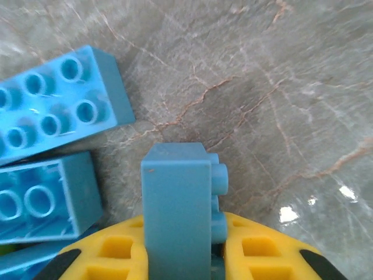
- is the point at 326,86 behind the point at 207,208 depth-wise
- Yes
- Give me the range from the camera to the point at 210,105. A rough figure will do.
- Roughly 4 inches from the viewpoint.
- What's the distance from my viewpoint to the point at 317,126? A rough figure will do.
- It's about 4 inches away.
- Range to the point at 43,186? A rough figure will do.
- The camera is 4 inches from the point at 43,186.
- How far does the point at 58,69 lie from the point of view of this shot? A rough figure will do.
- The depth is 3 inches.
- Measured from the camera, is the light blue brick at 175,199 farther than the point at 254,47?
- No
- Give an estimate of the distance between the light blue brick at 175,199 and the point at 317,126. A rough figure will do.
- About 3 inches apart.
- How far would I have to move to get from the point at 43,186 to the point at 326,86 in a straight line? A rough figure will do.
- Straight line: 5 inches.
